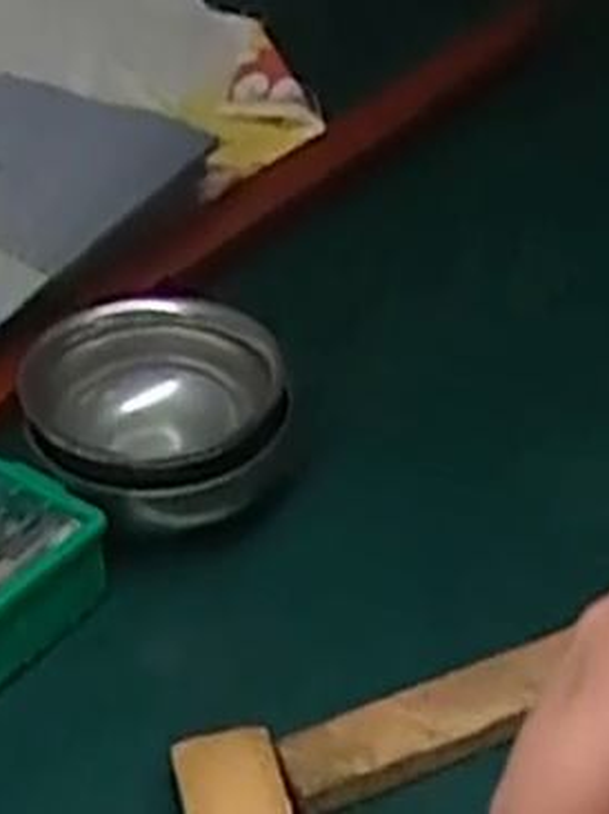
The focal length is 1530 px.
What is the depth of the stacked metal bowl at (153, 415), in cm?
76.3
